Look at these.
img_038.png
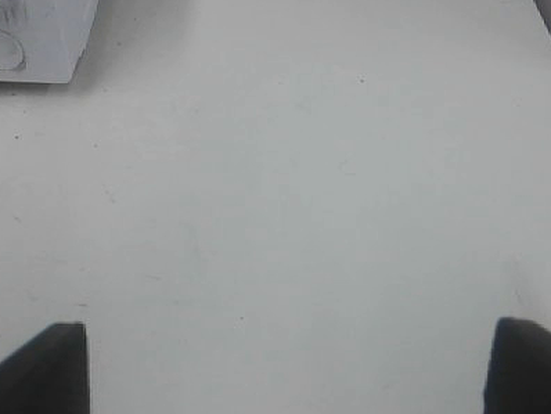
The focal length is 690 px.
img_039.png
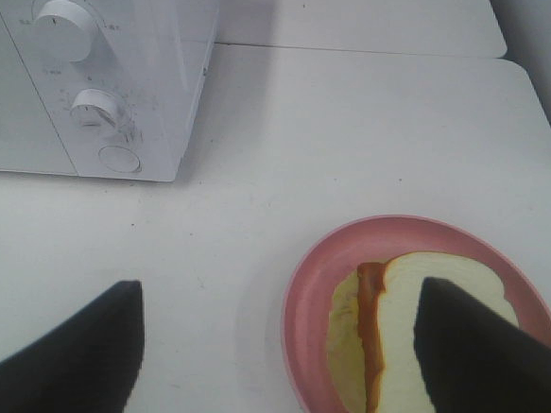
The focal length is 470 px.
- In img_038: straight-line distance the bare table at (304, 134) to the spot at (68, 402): 41.4 cm
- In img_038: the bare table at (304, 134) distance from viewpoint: 51.0 cm
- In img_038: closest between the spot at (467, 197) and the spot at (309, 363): the spot at (309, 363)
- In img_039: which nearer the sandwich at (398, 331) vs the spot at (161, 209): the sandwich at (398, 331)
